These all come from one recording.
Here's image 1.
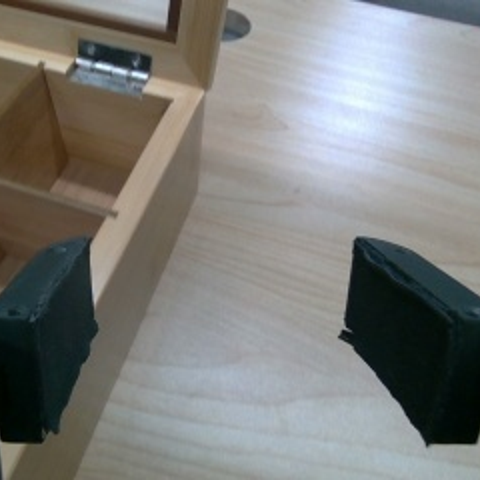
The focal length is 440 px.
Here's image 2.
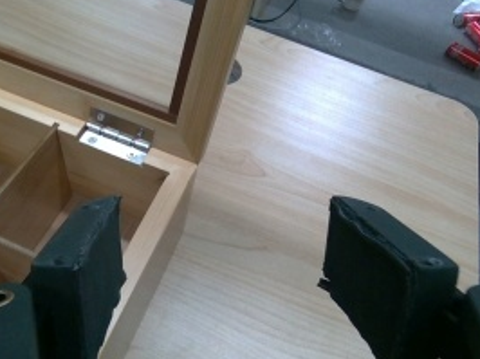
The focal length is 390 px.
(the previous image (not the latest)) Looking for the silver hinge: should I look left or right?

left

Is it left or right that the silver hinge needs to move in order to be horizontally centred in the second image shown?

right

